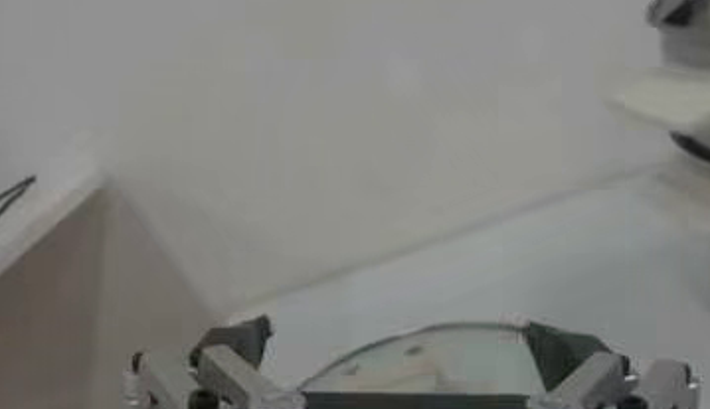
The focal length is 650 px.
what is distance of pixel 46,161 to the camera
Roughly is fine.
It's about 27 inches away.
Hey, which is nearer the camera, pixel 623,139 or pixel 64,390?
Pixel 623,139.
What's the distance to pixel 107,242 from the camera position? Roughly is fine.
That's 29 inches.
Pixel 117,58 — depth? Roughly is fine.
26 inches.
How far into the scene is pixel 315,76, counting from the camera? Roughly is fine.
Close to 26 inches.
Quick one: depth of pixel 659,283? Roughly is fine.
20 inches, roughly.
